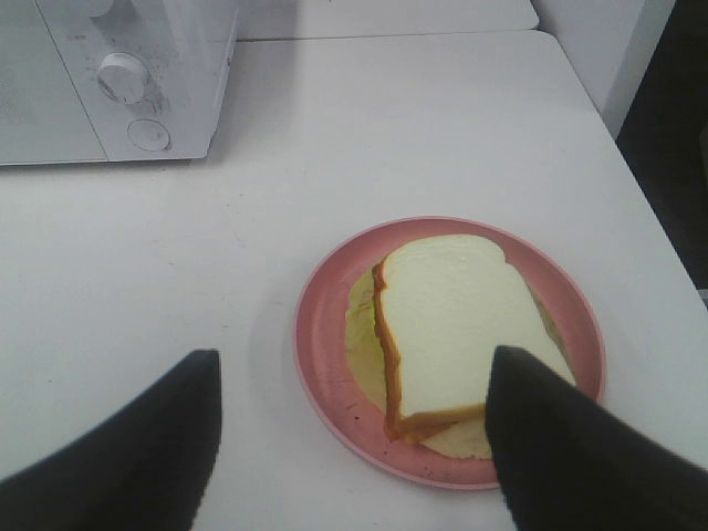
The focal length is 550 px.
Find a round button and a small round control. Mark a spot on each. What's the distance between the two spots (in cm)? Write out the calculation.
Round button: pixel (148, 135), depth ≈ 50.0 cm
Small round control: pixel (124, 76), depth ≈ 43.7 cm
Gap across the image ≈ 3.4 cm
Depth gap = 50.0 - 43.7 = 6.3 cm
Total distance = √(gap across the image² + depth gap²) = √(3.4² + 6.3²) = 7.2 cm
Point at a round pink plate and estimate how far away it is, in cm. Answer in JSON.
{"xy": [343, 406], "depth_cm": 36.8}
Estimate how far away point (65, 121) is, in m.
0.49
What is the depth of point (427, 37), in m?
0.70
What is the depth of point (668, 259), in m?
0.46
